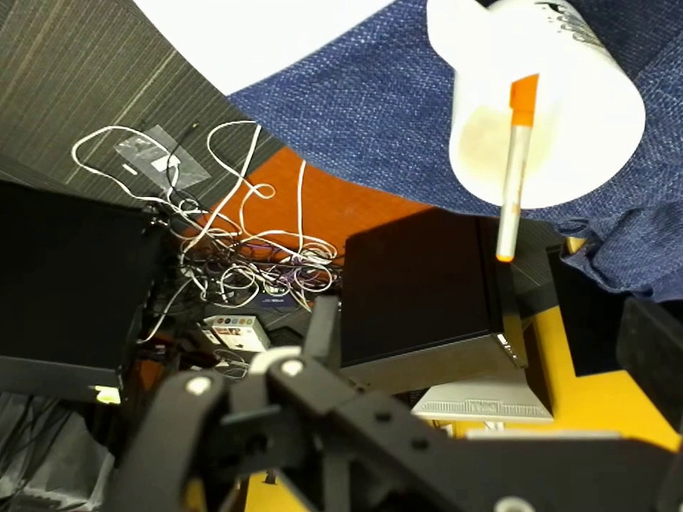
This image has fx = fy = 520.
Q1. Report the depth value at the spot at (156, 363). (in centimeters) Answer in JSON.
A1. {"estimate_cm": 221.5}

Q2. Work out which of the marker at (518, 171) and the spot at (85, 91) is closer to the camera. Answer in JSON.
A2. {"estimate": "marker at (518, 171)"}

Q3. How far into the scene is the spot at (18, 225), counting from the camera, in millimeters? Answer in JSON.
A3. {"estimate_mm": 1474}

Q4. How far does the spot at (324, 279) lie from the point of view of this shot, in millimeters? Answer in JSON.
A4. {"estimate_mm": 1810}

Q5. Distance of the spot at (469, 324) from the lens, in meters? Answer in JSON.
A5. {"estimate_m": 1.207}

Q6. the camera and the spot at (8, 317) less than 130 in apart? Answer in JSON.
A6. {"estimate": true}

